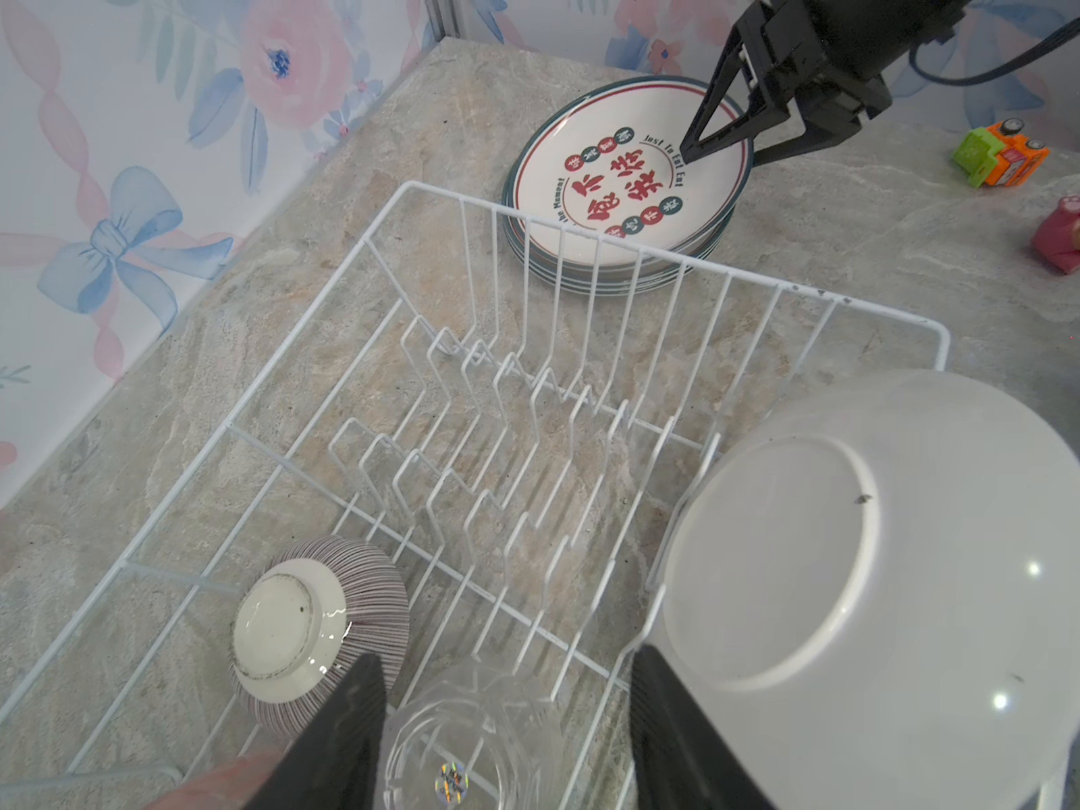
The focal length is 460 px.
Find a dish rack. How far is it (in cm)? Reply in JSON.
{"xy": [474, 417], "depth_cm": 37.1}
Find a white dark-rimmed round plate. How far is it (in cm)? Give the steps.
Position in the image: (600, 173)
Edge pixels: (540, 128), (745, 182)
Size in pixels = √((745 − 540)² + (182 − 128)²) = 212 px
Real size ≈ 19.7 cm
Distance from the camera = focal length × real size ÷ size in pixels = 460 × 19.7 ÷ 212 = 42.7 cm
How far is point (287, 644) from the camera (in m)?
0.238
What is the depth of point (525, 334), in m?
0.389
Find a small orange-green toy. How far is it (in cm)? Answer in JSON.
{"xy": [996, 156], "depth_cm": 36.1}
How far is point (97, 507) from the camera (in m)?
0.399
